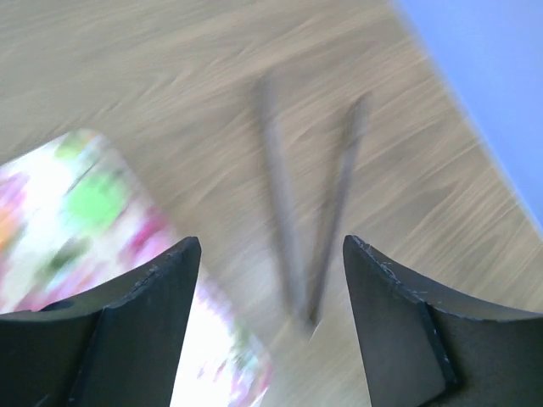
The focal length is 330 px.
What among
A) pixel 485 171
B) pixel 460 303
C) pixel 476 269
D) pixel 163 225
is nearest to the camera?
pixel 460 303

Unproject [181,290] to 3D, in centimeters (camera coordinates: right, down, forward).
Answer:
(-3.5, 3.2, 12.6)

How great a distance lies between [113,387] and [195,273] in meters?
0.076

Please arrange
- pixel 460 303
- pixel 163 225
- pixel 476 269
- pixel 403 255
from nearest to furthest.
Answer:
pixel 460 303
pixel 163 225
pixel 403 255
pixel 476 269

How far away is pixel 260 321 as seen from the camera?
33.1 cm

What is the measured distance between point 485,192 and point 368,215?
0.659 ft

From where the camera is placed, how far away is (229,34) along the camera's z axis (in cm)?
38.9

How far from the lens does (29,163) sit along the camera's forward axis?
291 mm

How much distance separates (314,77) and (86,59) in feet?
0.832

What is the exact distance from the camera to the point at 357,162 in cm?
40.8

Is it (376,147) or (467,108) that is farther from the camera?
(467,108)

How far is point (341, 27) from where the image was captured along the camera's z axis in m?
0.446

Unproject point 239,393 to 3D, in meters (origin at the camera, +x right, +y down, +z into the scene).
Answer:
(-0.033, 0.176, 0.309)

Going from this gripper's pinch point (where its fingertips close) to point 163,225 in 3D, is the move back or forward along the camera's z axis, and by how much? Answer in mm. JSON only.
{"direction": "forward", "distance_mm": 169}

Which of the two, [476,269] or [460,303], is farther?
[476,269]

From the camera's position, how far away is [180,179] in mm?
336

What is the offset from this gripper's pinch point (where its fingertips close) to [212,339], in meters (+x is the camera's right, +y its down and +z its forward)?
(-0.056, 0.108, 0.162)

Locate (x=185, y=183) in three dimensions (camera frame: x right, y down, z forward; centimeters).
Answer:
(-9.0, -2.3, 33.7)

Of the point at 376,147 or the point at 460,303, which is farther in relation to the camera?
the point at 376,147

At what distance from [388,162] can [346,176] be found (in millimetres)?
67

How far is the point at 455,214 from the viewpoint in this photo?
44.0cm

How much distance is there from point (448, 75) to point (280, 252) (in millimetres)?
381

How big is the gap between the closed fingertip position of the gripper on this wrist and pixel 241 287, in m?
0.197

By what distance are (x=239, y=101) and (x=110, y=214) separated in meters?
0.183

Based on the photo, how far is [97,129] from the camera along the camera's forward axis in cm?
32.1

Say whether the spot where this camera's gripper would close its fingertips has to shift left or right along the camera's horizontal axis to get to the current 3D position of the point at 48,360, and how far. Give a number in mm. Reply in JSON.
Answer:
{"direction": "left", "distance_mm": 35}

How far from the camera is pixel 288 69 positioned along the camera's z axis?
15.92 inches
